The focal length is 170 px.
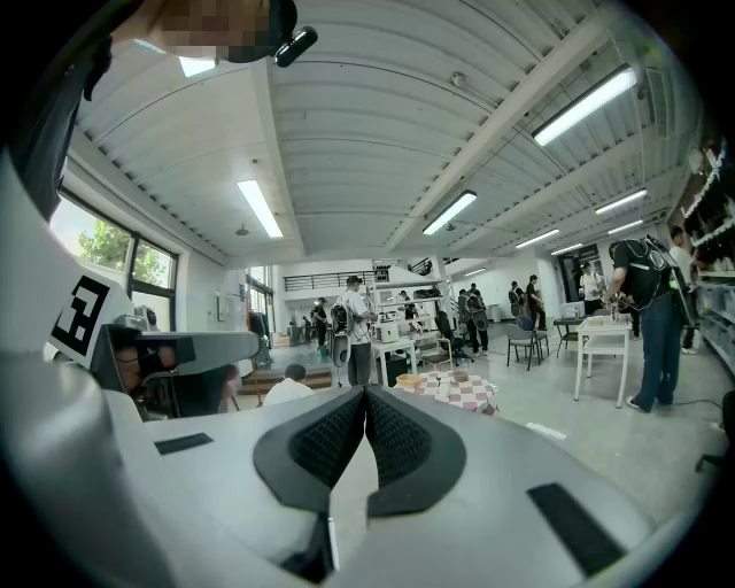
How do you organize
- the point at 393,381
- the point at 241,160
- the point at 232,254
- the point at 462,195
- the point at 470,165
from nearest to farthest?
the point at 241,160
the point at 470,165
the point at 462,195
the point at 393,381
the point at 232,254

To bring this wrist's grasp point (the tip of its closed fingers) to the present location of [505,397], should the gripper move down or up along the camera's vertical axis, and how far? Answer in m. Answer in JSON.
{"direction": "down", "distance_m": 1.198}

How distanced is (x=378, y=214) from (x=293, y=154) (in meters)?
1.588

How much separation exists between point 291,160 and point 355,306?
1886mm

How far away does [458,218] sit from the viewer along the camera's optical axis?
305.8cm

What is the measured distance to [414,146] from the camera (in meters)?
1.458

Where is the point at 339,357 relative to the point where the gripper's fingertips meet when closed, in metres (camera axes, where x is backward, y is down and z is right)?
(-2.270, 0.823, -0.407)

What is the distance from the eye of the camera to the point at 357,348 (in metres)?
2.317

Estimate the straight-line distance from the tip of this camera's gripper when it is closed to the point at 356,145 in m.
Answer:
2.043

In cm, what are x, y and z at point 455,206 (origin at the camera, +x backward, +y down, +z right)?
(-203.0, -122.2, 117.4)

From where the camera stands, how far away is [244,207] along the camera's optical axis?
195.8 centimetres

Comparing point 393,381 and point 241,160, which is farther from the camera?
point 393,381

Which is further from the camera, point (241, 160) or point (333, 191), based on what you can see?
point (333, 191)

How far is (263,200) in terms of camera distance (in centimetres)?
150.2

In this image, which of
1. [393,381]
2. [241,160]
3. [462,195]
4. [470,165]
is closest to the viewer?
[241,160]

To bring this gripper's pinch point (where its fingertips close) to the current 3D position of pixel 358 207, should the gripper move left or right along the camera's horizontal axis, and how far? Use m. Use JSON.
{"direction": "left", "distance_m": 0.138}

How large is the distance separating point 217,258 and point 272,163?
2833mm

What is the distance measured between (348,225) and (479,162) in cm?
226.2

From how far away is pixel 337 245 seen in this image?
3.727 metres

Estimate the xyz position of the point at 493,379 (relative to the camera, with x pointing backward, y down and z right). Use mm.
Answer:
(-2160, 1273, 1916)

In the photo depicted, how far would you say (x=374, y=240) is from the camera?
375.2 centimetres

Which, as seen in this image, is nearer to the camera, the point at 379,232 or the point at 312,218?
the point at 312,218

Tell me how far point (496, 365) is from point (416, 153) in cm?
354.2

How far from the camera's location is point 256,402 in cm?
236.3

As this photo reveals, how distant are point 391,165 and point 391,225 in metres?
1.456

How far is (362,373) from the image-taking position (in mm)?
2346

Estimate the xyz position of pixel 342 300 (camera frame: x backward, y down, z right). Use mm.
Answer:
(-2369, 51, -352)
